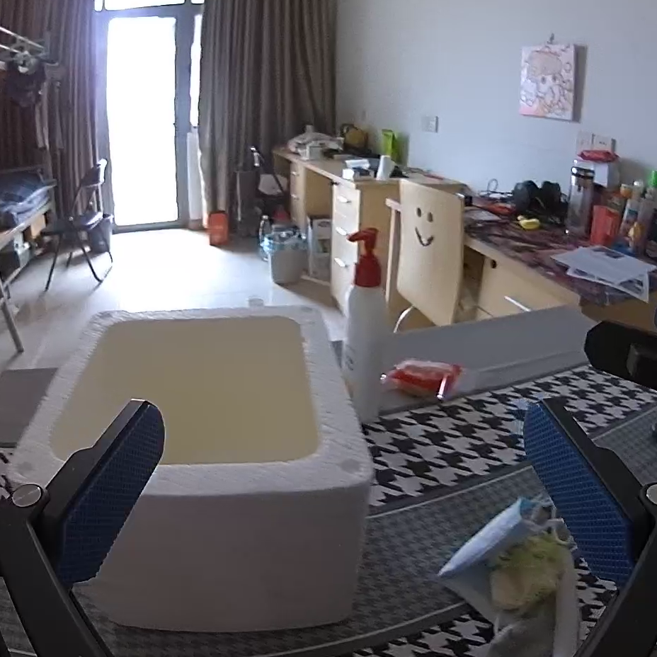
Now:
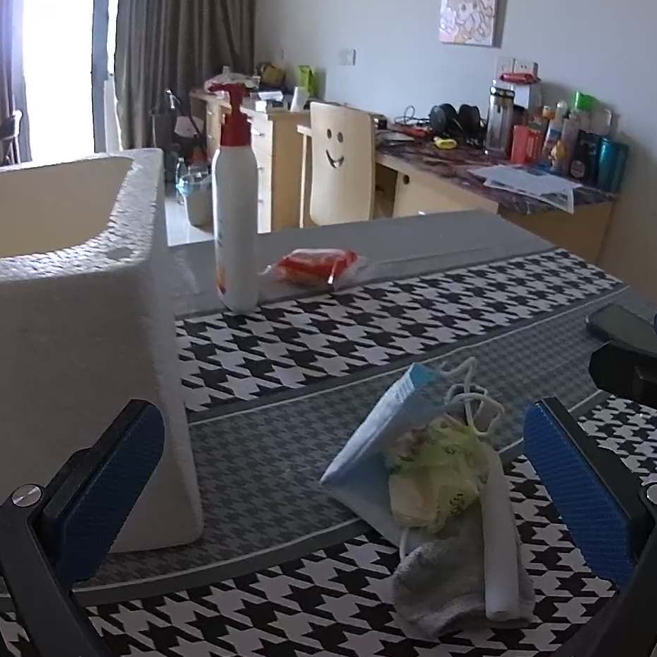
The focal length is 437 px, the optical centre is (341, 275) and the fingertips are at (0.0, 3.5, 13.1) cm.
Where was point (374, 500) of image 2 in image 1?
[478, 589]
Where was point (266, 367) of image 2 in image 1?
[389, 476]
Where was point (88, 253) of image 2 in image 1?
[326, 465]
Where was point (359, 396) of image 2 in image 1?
[466, 503]
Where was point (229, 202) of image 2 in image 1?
[363, 336]
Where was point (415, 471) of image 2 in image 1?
[511, 569]
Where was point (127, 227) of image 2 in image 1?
[344, 434]
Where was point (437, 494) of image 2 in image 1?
[527, 589]
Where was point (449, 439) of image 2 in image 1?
[538, 547]
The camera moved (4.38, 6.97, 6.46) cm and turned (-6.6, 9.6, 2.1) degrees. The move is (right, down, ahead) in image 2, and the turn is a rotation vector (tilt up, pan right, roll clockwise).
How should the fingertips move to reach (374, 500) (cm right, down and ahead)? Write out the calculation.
Match in image 1: (478, 589)
Lens distortion: too large to triangulate
Estimated depth ≈ 21.5 cm
Right of the camera ≈ 1.8 cm
Down from the camera ≈ 12.3 cm
From the fingertips = (right, down, depth) − fingertips = (1.8, 12.3, 21.5) − (0.0, 3.5, 13.1) = (1.8, 8.8, 8.4) cm
Between the fingers? no
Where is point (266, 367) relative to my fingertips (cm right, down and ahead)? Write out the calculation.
Match in image 1: (389, 476)
Lens distortion: too large to triangulate
Estimated depth ≈ 32.5 cm
Right of the camera ≈ -5.8 cm
Down from the camera ≈ 7.1 cm
From the fingertips = (right, down, depth) − fingertips = (-5.8, 7.1, 32.5) − (0.0, 3.5, 13.1) = (-5.8, 3.6, 19.4) cm
Between the fingers? no
